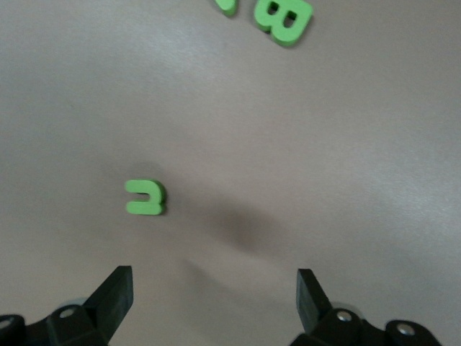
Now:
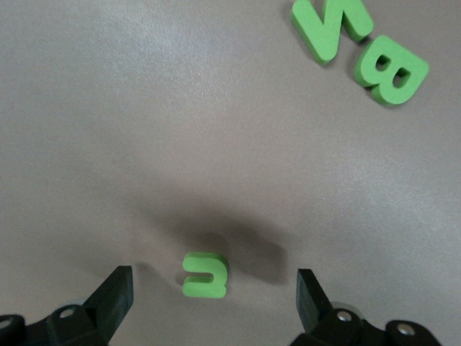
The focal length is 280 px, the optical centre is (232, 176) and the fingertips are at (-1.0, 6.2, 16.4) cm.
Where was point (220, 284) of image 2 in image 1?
[155, 202]
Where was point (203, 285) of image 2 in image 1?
[142, 203]
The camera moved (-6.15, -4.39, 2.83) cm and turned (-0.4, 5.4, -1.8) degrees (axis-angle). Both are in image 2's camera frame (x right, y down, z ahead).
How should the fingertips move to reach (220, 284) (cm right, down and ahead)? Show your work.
Match in image 1: (155, 202)
Lens distortion: small
Corrected for the turn = (155, 202) rotated by (0.4, -5.4, 1.8) degrees = (125, 198)
Parallax in x = 125 - 220 = -95 px
Pixels from centre = 125 - 232 = -107 px
Depth = (focal length × move right - pixels from centre × move ahead) / parallax = (280 × (-6.15) - (-107) × 2.83) / (-95) = (-1722 - (-302.81)) / (-95) = -1419.19 / (-95) = 14.9 cm
Right of the camera = (x - centre x) × depth / focal length = (220 - 232) × 14.9 / 280 = -0.6 cm
Down from the camera = (y - centre y) × depth / focal length = (284 - 176) × 14.9 / 280 = 5.7 cm
From the fingertips = (right, down, depth) - fingertips = (-0.6, 5.7, 14.9) - (-1.0, 6.2, 16.4) = (0.4, -0.5, -1.5) cm
Is that point where the fingertips would close? yes
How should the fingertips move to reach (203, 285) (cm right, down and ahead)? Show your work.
Match in image 1: (142, 203)
Lens distortion: small
Corrected for the turn = (142, 203) rotated by (0.4, -5.4, 1.8) degrees = (111, 199)
Parallax in x = 111 - 203 = -92 px
Pixels from centre = 111 - 232 = -121 px
Depth = (focal length × move right - pixels from centre × move ahead) / parallax = (280 × (-6.15) - (-121) × 2.83) / (-92) = (-1722 - (-342.43)) / (-92) = -1379.57 / (-92) = 15.0 cm
Right of the camera = (x - centre x) × depth / focal length = (203 - 232) × 15.0 / 280 = -1.6 cm
Down from the camera = (y - centre y) × depth / focal length = (285 - 176) × 15.0 / 280 = 5.8 cm
From the fingertips = (right, down, depth) - fingertips = (-1.6, 5.8, 15.0) - (-1.0, 6.2, 16.4) = (-0.6, -0.4, -1.4) cm
Is that point where the fingertips would close? yes
